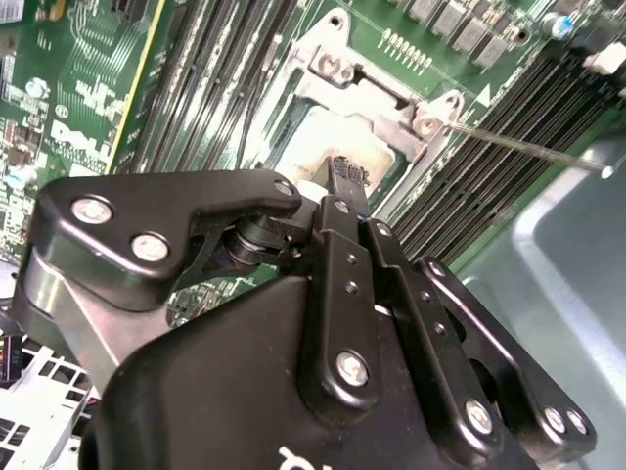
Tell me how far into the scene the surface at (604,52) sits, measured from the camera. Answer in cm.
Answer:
13.1 centimeters from the camera.
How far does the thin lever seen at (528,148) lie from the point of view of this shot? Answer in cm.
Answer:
That's 11.6 centimeters.
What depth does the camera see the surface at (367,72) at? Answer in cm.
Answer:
14.6 centimeters or so.
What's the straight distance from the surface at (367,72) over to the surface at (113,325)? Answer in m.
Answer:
Looks like 0.123 meters.
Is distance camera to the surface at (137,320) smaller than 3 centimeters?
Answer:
no
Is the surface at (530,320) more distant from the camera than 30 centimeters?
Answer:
no
